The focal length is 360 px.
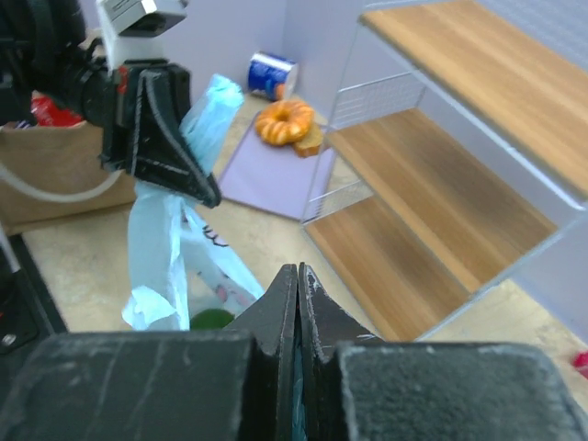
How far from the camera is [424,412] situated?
0.097 feet

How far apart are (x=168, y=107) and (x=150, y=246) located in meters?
0.139

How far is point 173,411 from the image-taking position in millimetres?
30

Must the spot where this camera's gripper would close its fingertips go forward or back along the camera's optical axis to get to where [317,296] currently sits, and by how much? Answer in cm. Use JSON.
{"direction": "back", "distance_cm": 4.5}

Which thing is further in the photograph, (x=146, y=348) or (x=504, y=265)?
(x=504, y=265)

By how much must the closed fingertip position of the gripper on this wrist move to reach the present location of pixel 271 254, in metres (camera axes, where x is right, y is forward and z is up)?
(-0.055, 0.534, -0.035)

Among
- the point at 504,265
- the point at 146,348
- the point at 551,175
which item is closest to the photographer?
the point at 146,348

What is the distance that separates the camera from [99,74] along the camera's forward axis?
12.10 inches

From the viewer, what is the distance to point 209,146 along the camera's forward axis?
0.301 meters

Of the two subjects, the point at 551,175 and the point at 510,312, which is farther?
the point at 510,312

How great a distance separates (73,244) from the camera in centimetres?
64.0

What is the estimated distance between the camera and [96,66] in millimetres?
310

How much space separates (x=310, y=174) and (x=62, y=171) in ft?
1.549

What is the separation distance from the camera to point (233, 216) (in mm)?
721

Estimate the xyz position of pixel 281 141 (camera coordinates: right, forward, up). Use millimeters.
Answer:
(-44, 816, 190)

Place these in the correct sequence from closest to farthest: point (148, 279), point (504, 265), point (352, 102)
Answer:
point (148, 279)
point (504, 265)
point (352, 102)

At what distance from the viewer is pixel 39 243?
2.074 feet

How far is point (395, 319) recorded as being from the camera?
628mm

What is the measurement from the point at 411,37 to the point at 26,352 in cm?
66.3

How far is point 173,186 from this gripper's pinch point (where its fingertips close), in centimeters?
22.2

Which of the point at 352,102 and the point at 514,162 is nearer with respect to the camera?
the point at 352,102

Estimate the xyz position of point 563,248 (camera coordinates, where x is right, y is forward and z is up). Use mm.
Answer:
(463, 630, -39)

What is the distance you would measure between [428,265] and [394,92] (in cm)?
33.8

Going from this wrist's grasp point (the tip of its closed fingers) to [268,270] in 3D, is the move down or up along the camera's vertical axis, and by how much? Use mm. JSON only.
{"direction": "down", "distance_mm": 63}

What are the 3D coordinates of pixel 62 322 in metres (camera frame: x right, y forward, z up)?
(-0.375, 0.562, -0.151)

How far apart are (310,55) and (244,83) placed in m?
0.195

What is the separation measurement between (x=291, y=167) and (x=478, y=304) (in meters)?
0.473
